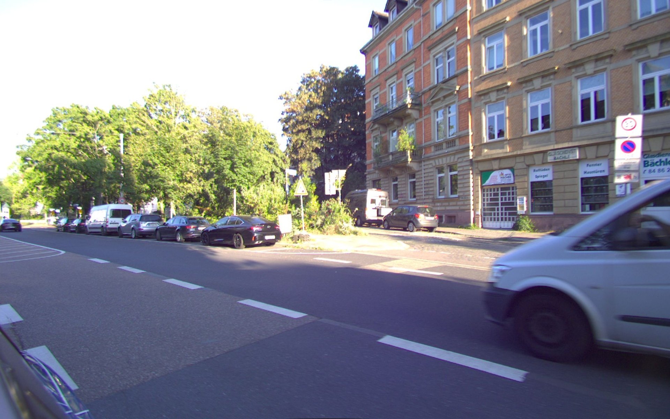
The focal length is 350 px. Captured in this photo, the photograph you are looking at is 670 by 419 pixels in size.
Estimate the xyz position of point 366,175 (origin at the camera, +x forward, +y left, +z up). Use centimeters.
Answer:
(3293, -349, 300)

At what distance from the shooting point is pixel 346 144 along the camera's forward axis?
4074 cm

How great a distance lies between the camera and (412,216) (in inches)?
800

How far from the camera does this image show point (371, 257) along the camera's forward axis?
1035cm

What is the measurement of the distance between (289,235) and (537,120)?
14026 millimetres

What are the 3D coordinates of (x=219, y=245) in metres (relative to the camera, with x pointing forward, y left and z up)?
(14.67, 4.64, -1.53)

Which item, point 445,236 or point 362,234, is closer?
point 445,236

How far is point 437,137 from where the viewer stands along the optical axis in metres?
24.0

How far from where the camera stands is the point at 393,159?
26.7m

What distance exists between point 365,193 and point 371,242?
1147 cm

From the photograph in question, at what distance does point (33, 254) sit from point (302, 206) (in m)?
13.4

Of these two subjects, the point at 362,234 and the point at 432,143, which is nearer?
the point at 362,234

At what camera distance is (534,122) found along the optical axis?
63.6ft

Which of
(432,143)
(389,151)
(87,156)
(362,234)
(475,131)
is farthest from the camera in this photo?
(87,156)

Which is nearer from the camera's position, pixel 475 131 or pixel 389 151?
pixel 475 131

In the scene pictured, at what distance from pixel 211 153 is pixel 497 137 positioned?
52.8 ft

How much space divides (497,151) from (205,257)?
16.5m

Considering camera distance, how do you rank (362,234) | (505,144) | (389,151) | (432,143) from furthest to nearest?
(389,151), (432,143), (505,144), (362,234)

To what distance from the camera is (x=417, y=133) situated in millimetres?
25949

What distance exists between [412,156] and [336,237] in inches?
459

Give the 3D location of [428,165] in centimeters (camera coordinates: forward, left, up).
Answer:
(2459, -695, 296)

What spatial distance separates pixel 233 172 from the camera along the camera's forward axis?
19193 mm

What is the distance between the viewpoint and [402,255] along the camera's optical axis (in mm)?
10872
